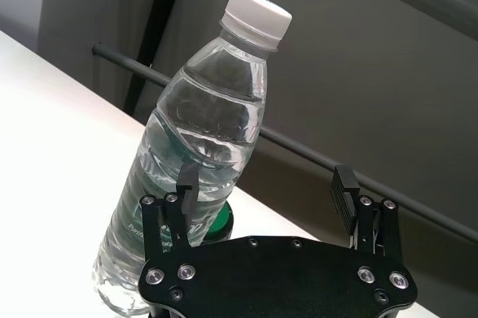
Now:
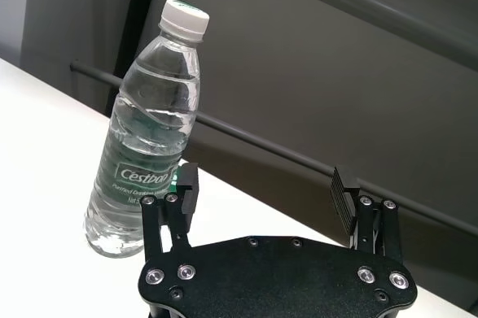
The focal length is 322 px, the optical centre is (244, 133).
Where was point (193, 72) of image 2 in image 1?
[258, 93]
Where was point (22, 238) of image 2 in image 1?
[21, 278]
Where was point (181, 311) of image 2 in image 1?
on the gripper
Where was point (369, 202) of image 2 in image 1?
on the gripper
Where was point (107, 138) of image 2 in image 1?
[133, 166]
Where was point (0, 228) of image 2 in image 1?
out of view
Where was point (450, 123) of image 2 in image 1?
out of view
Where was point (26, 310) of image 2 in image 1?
out of view
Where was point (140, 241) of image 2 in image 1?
hidden
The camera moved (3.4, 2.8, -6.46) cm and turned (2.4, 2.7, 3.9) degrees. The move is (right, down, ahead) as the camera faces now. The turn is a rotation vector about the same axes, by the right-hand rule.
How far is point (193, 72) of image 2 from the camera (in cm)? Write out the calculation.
Same point in image 1: (258, 93)
Lens distortion: small
Without the rotation = (258, 93) rotated by (-2.4, -2.7, -3.9) degrees = (241, 106)
Parallax in x = 241 - 193 = 48 px
Pixels from centre = 241 - 244 = -3 px
Depth = (focal length · move right - pixels from centre · move ahead) / parallax = (322 · 3.4 - (-3) · (-6.46)) / 48 = (1094.8 - 19.38) / 48 = 1075.42 / 48 = 22.4 cm
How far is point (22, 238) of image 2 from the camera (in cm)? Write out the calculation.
Same point in image 1: (21, 278)
Lens distortion: small
Without the rotation = (21, 278) rotated by (-2.4, -2.7, -3.9) degrees = (4, 316)
Parallax in y = 316 - 238 = 78 px
Pixels from centre = 316 - 133 = 183 px
Depth = (focal length · move down - pixels from centre · move ahead) / parallax = (322 · 2.8 - 183 · (-6.46)) / 78 = (901.6 - (-1182.18)) / 78 = 2083.78 / 78 = 26.7 cm
